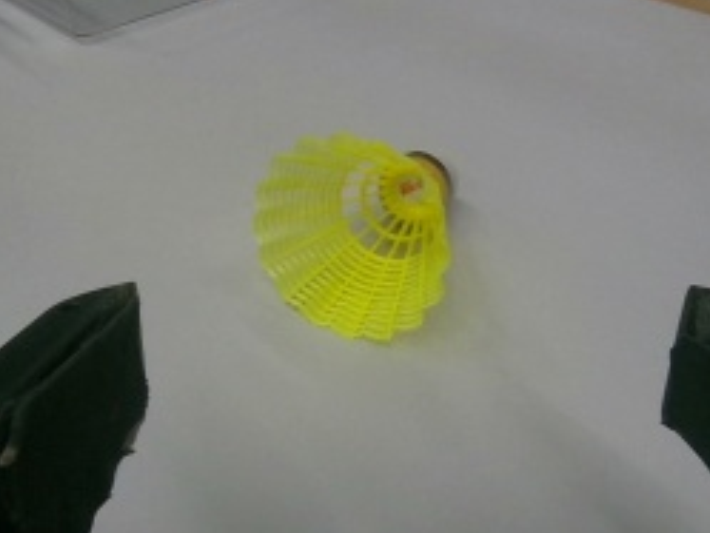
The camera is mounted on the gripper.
The point at (642,58) and the yellow plastic shuttlecock at (360,235) differ in depth, and the closer of them is the yellow plastic shuttlecock at (360,235).
The yellow plastic shuttlecock at (360,235) and the point at (580,4) sit about 28.5cm from each other.
Comparing the point at (580,4) with the point at (557,485), the nearer to the camera is the point at (557,485).
Straight-line distance, the point at (603,517) to the point at (671,329): 7.4cm.
The point at (486,29) lies at roughly 37.7cm from the camera.
Going straight from the point at (557,485) to the point at (511,528) covers 1.8cm.
Looking through the camera, the point at (671,329) is about 19.9cm away.
